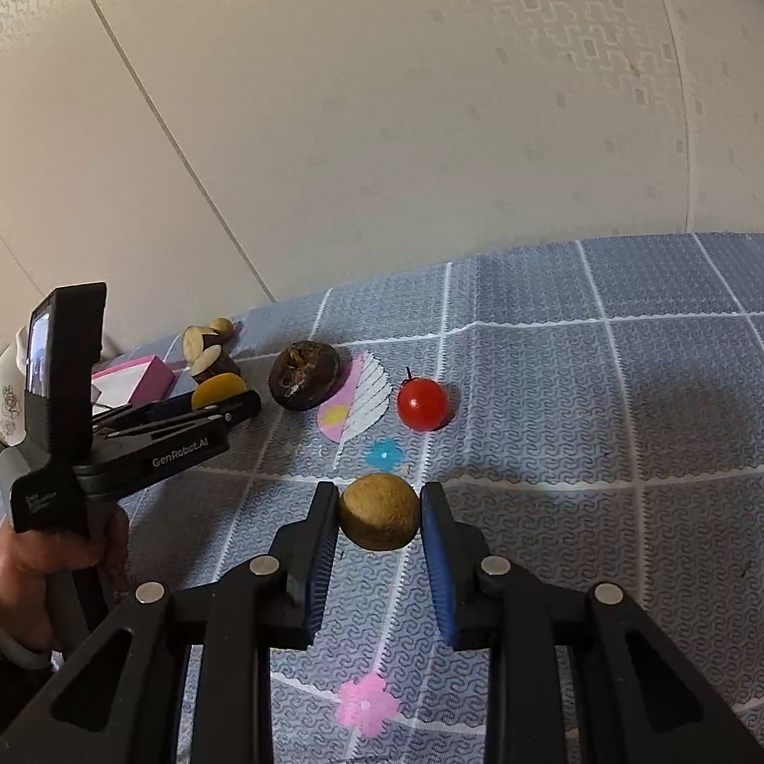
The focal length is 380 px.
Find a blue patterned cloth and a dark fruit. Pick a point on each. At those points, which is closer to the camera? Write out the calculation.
Blue patterned cloth: at (646, 429), depth: about 14.9 cm
Dark fruit: at (305, 373), depth: about 23.0 cm
Comparison: 14.9 < 23.0
Closer: blue patterned cloth
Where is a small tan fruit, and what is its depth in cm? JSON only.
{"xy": [377, 507], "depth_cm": 11.0}
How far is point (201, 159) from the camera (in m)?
0.254
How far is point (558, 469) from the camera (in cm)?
15.6
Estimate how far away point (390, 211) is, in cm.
27.5
